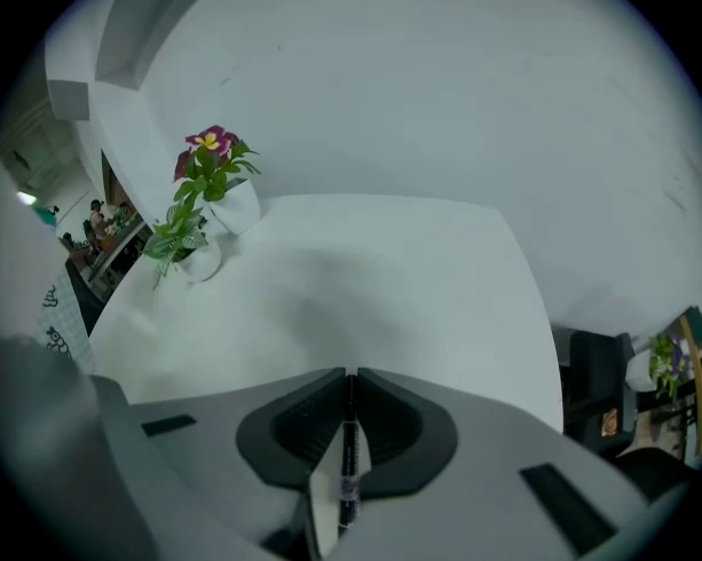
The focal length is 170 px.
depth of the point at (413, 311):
145 millimetres.
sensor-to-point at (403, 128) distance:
223 millimetres.
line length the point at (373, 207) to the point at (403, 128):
148 millimetres.
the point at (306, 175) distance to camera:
308 millimetres.
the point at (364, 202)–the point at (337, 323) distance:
208 millimetres.
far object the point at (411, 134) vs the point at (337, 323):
The point at (411, 134).
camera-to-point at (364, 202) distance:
267 millimetres.
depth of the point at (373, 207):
253 millimetres.
